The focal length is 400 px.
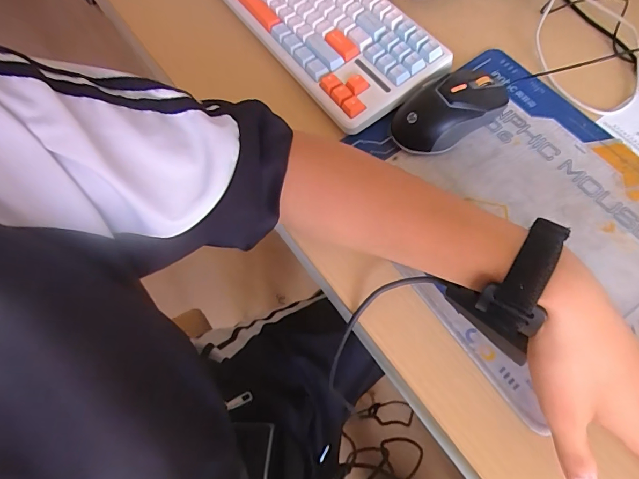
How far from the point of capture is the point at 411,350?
1.046 feet

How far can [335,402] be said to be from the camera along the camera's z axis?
1.700 feet

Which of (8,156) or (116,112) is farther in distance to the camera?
(116,112)

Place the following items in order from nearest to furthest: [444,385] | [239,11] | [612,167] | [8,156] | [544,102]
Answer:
[8,156]
[444,385]
[612,167]
[544,102]
[239,11]

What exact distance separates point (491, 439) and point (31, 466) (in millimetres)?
267

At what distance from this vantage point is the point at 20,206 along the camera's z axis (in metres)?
0.212

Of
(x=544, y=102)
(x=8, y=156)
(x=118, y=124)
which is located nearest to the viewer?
(x=8, y=156)

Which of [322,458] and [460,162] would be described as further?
[322,458]

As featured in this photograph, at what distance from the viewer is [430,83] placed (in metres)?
0.377

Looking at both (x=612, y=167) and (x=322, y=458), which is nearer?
(x=612, y=167)

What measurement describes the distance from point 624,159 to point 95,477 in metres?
0.450

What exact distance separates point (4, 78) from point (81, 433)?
172 mm

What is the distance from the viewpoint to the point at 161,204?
25.3 cm

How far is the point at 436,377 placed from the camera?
308 mm

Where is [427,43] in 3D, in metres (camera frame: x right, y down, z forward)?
(0.109, -0.196, 0.382)

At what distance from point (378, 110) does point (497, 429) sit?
0.290 meters

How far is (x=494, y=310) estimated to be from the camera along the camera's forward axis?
0.751ft

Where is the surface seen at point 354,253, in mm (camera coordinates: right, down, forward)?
(31, 12, 342)

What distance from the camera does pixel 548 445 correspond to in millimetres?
275

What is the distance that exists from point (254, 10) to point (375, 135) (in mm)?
222

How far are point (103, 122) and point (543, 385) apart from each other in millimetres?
291

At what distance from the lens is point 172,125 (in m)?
0.263

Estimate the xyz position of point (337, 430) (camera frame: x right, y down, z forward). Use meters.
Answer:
(0.026, 0.234, 0.512)
